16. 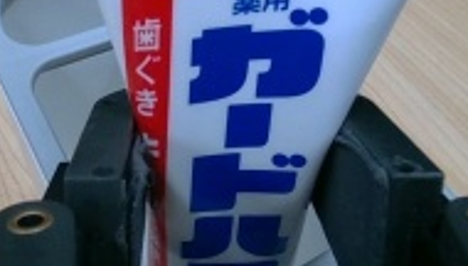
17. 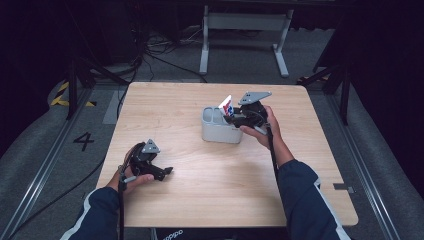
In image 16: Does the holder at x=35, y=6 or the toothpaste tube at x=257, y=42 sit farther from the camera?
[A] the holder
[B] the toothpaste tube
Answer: A
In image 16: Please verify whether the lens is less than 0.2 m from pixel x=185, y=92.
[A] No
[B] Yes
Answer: B
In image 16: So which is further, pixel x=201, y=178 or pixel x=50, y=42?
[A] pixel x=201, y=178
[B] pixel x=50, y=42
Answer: B
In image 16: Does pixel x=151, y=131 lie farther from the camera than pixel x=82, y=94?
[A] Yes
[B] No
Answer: B
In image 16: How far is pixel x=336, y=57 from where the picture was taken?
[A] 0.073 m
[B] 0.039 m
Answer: A
